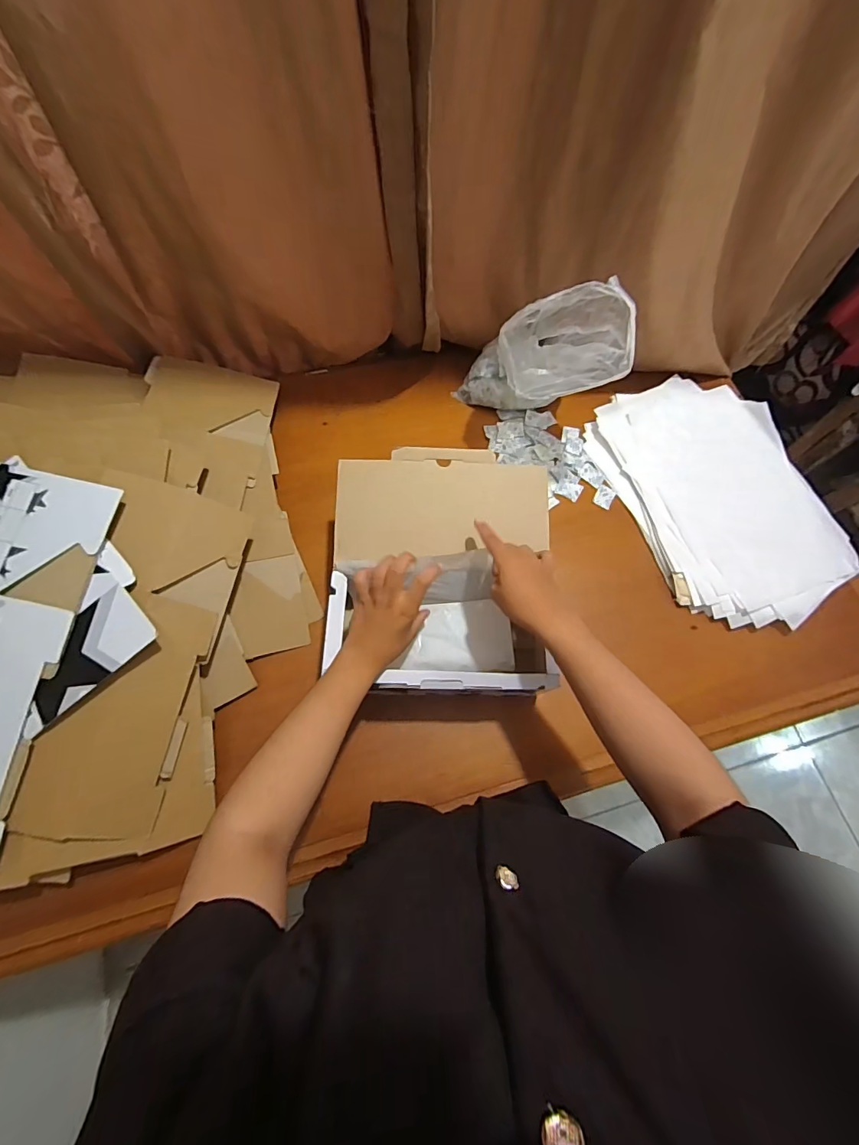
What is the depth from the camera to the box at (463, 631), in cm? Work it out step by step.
Opposite edges: (440, 448), (440, 692)
True size parallel to the image plane ~ 31.8 cm
Size in the image = 692 - 448 = 244 px
Focal length ~ 430 px
Depth = focal length * true size / size in the image = 430 * 31.8 / 244 = 56.0 cm
